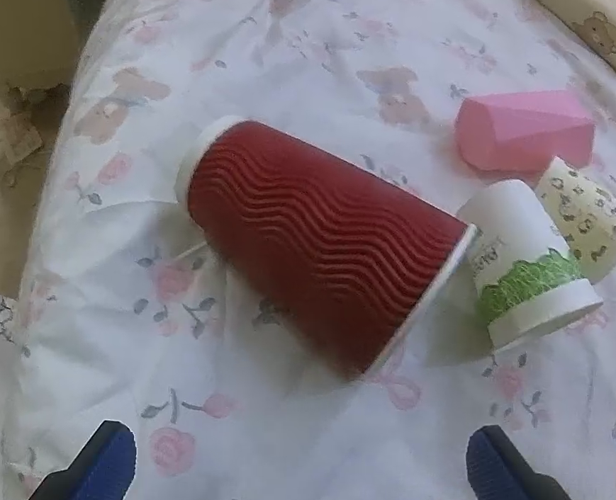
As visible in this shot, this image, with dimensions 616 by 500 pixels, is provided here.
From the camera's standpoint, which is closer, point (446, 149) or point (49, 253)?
point (49, 253)

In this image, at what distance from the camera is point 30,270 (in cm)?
20.1

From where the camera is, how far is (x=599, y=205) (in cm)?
23.1

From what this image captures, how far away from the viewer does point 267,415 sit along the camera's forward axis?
192mm

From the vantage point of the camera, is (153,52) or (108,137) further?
(153,52)

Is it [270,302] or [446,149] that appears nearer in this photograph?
[270,302]

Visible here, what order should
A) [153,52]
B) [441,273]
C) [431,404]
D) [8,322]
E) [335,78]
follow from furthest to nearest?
[8,322]
[335,78]
[153,52]
[431,404]
[441,273]

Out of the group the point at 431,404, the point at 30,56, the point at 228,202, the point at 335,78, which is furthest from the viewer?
the point at 30,56

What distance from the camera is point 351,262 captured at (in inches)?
6.56

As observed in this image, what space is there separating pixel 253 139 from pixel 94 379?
0.431 feet

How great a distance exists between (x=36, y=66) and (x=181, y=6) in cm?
61.2

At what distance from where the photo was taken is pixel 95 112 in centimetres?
24.6

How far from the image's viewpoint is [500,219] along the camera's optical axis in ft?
0.711

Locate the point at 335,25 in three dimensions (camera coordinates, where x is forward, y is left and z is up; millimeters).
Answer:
(341, -24, 195)

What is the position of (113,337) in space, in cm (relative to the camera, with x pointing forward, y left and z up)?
(18.6, 9.0, -3.9)

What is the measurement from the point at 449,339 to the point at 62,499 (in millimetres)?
213

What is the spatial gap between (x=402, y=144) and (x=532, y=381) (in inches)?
6.99

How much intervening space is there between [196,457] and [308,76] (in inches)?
10.17

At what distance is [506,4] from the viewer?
436mm

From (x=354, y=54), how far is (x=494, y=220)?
19.0cm

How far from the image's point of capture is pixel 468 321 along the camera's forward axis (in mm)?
241

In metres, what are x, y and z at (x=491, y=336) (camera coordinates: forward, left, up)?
(0.217, -0.099, -0.044)

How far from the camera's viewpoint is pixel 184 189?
0.668 feet
